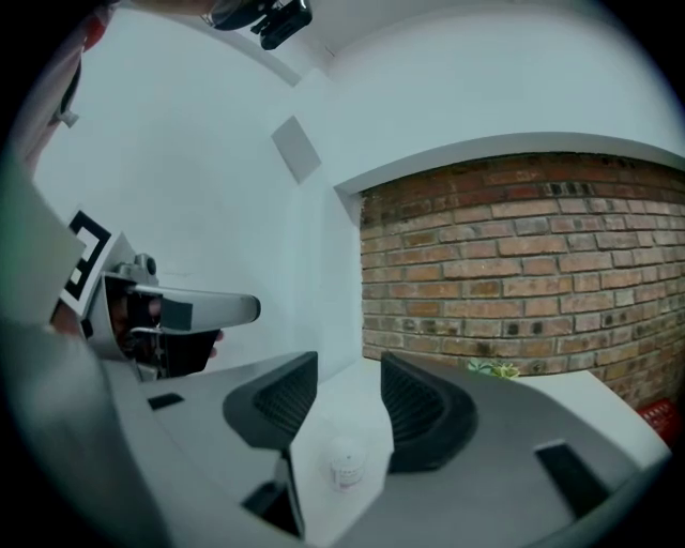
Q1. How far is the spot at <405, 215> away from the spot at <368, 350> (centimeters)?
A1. 52.8

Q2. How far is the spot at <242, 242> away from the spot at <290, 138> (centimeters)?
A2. 43.4

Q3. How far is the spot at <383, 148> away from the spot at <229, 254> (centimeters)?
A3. 58.3

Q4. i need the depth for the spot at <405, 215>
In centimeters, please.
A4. 55.4

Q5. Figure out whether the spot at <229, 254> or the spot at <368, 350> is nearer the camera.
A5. spot at <229, 254>

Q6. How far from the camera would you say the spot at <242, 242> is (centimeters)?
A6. 43.8

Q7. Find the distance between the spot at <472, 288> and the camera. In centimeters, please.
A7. 40.8

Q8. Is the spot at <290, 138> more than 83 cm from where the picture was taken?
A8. nope

